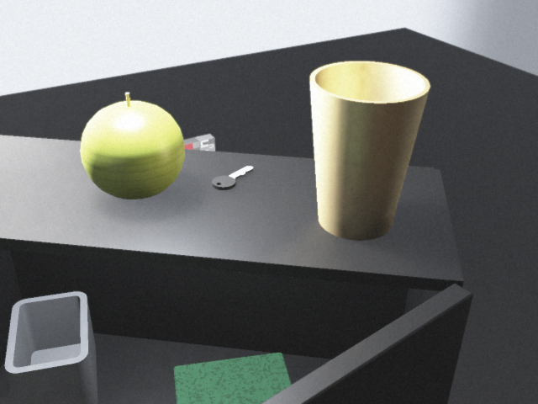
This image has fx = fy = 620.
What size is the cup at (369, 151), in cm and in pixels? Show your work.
Real span ≈ 12.3 cm
Endpoints: (369, 61), (369, 239)
Span in pixels = 239 − 61 = 178 px
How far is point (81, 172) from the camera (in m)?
0.51
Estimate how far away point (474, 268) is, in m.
2.98
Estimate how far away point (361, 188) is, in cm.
40.6
